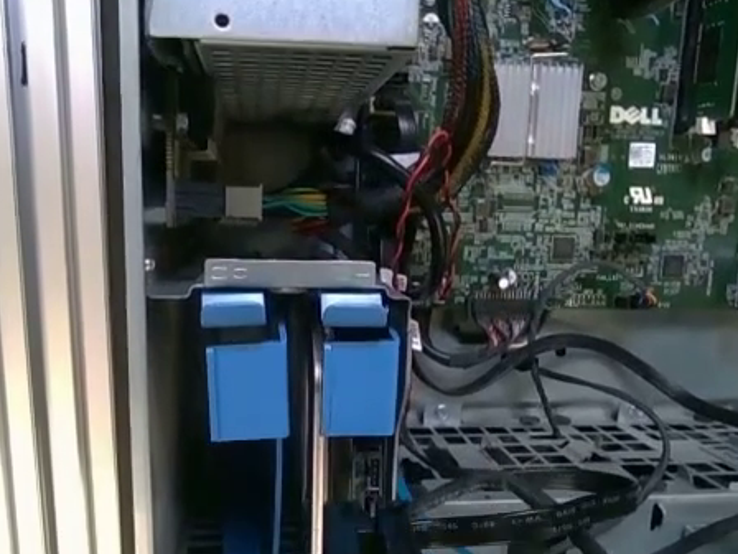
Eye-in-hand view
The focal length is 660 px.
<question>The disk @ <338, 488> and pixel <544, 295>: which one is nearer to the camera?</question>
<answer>I'd say the disk @ <338, 488>.</answer>
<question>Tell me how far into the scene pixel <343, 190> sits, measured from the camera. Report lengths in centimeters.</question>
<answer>Estimated at 26.0cm.</answer>
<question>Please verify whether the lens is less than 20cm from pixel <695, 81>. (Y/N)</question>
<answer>N.</answer>
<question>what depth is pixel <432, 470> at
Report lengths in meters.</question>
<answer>Approximately 0.271m.</answer>
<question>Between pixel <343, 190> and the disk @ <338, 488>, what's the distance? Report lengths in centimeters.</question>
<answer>About 12.3cm.</answer>
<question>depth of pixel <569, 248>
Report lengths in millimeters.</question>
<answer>I'd say 325mm.</answer>
